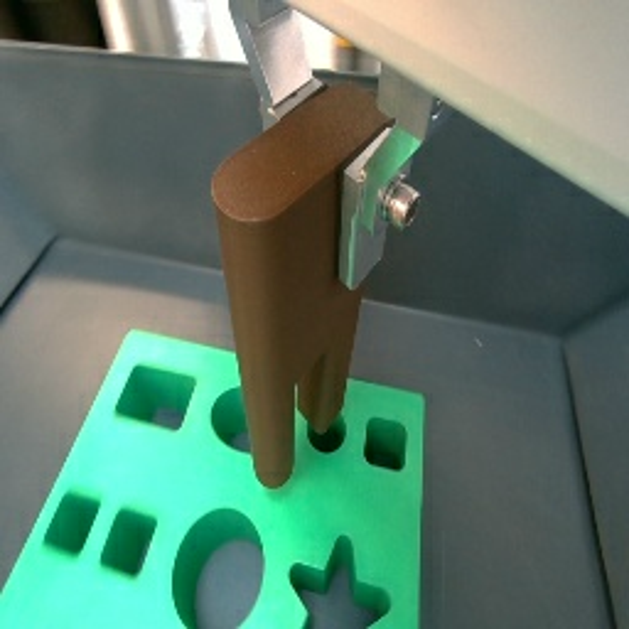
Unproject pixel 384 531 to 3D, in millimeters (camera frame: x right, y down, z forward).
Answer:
(46, 97, 225)

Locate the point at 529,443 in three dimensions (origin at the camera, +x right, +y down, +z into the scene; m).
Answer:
(0.176, 0.077, 0.302)

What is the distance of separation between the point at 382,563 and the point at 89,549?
0.564ft

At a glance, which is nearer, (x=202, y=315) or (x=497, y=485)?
(x=497, y=485)

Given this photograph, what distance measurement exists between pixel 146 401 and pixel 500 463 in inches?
11.07

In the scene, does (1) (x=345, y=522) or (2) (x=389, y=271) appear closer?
(1) (x=345, y=522)

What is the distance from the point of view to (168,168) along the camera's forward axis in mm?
360

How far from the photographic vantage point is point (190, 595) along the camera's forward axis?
243 mm

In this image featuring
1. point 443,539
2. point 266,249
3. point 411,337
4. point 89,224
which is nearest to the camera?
point 266,249

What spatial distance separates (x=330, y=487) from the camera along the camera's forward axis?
0.24 m

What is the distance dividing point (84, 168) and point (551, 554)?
0.47 m

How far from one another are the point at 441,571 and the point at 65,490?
0.823 feet

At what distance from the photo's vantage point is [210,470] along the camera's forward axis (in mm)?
247

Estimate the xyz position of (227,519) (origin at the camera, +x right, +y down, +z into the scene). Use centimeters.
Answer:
(-5.1, 9.9, 24.5)

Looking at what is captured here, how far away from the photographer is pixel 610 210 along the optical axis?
0.955 ft

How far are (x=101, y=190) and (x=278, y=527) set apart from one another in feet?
1.04

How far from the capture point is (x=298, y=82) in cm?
12.8

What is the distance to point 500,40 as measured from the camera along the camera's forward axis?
0.215 ft

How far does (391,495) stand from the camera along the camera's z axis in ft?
0.78

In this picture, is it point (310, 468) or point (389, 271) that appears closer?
point (310, 468)

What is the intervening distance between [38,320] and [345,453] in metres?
0.33

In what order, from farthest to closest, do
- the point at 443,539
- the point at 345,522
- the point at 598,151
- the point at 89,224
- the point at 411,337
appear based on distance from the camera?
the point at 89,224
the point at 411,337
the point at 443,539
the point at 345,522
the point at 598,151

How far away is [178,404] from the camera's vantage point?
310 mm
